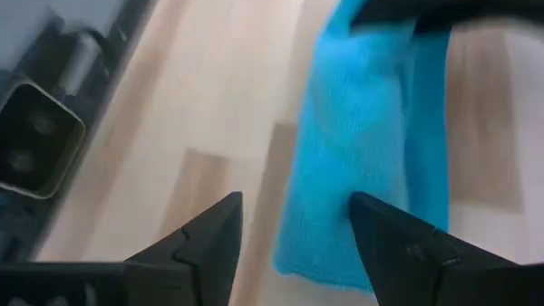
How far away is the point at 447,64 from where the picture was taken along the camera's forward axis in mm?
193

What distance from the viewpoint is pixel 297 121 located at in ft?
0.564

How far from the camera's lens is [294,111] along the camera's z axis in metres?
0.174

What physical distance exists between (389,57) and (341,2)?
0.044 metres

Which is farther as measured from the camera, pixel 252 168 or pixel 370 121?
pixel 252 168

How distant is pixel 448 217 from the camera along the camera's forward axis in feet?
0.476

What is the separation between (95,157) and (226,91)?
3.21 inches

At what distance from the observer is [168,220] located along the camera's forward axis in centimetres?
14.9

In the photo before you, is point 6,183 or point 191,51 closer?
point 6,183

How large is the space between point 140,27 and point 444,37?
183 millimetres

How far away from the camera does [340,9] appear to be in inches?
6.13

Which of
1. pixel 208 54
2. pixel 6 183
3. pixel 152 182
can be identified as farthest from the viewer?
pixel 208 54

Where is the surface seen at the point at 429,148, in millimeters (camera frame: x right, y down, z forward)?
(82, -2, 155)

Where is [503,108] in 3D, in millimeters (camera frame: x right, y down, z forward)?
(144, -28, 183)

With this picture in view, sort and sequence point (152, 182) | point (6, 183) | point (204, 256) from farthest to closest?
1. point (152, 182)
2. point (6, 183)
3. point (204, 256)

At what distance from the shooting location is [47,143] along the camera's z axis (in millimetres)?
133

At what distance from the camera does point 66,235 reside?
14.4 cm

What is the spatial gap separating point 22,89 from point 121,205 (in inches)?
2.65

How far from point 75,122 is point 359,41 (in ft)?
0.481

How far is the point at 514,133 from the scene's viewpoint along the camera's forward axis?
0.580 ft

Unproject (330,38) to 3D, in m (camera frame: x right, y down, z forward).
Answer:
(0.030, -0.059, 0.150)

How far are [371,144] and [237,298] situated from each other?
92 mm

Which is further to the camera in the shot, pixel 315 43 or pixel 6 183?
pixel 315 43
